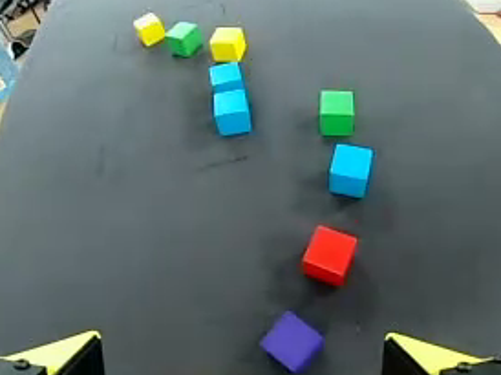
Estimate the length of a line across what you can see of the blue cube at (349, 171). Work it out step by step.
Actual span ≈ 3.9 cm
Edge pixels: (345, 194), (355, 147)
Span in pixels = √((355 − 345)² + (194 − 147)²) = 48 px
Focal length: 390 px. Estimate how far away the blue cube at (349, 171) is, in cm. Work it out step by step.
Distance = focal length × actual span ÷ span in pixels = 390 × 3.9 ÷ 48 = 31.7 cm
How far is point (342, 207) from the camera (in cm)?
31.1
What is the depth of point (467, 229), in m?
0.278
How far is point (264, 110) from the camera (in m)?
0.381
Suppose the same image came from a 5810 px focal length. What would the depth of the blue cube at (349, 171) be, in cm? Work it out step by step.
Distance = focal length × actual span ÷ span in pixels = 5810 × 3.9 ÷ 48 = 472.1 cm
